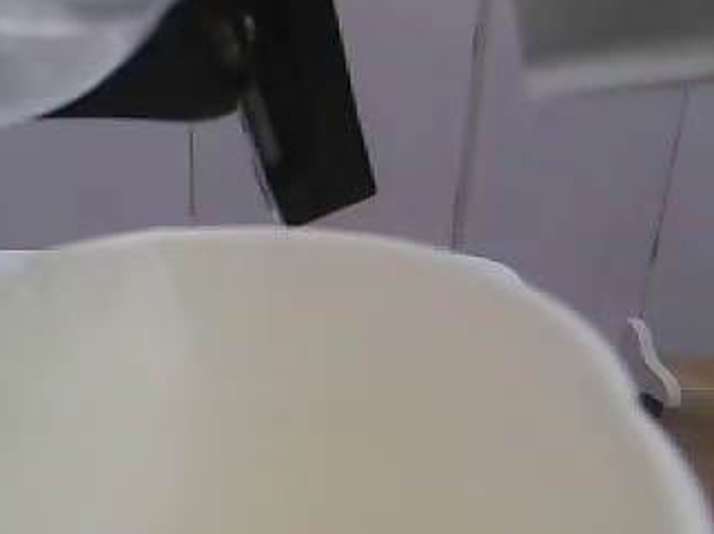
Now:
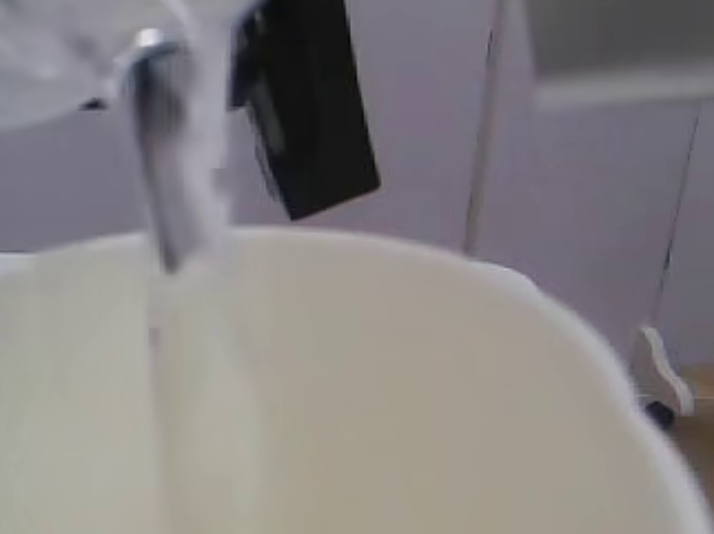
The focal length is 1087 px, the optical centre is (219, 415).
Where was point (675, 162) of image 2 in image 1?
[660, 156]
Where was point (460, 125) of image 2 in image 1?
[446, 122]
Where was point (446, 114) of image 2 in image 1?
[432, 111]
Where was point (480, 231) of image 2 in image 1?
[466, 227]
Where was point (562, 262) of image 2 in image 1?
[549, 257]
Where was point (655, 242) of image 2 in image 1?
[641, 236]
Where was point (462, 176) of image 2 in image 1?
[449, 172]
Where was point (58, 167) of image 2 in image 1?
[46, 169]
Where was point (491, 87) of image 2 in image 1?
[476, 84]
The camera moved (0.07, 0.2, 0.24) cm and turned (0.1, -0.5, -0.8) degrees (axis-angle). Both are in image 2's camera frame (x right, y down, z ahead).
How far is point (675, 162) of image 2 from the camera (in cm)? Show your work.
In image 1: (660, 156)
Lens distortion: small
Corrected for the turn = (660, 156) rotated by (-0.1, 0.5, 0.8) degrees = (674, 163)
Disparity in x = 674 - 675 = -1 px, too small to triangulate
Depth ≈ 168.8 cm
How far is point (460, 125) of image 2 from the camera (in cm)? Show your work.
In image 1: (446, 122)
Lens distortion: small
Corrected for the turn = (446, 122) rotated by (-0.1, 0.5, 0.8) degrees = (460, 127)
Disparity in y = 127 - 125 = 2 px, too small to triangulate
Depth ≈ 161.5 cm
